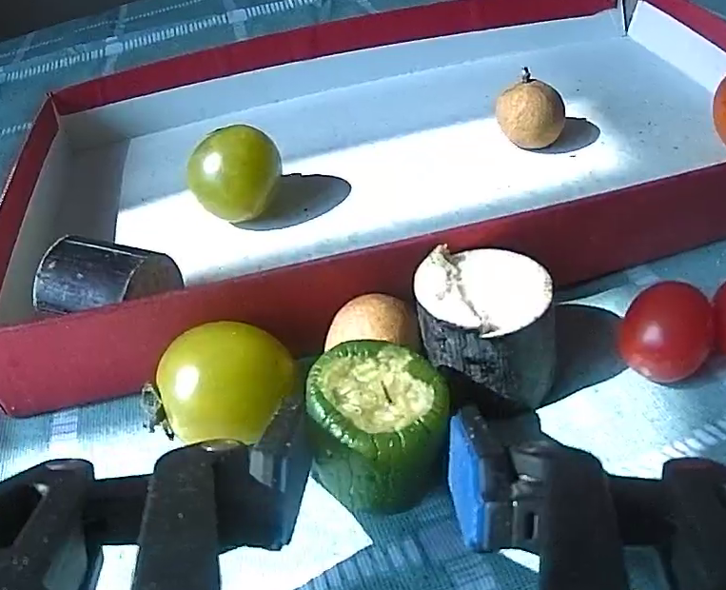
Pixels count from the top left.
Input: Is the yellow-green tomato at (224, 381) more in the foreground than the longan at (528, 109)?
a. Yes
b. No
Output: a. Yes
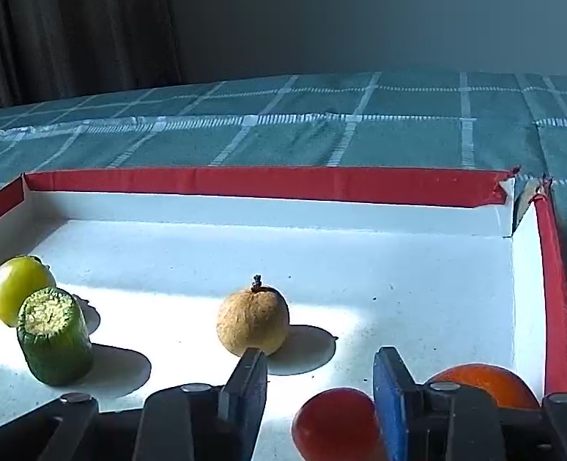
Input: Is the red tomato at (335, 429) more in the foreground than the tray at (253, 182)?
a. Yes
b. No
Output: a. Yes
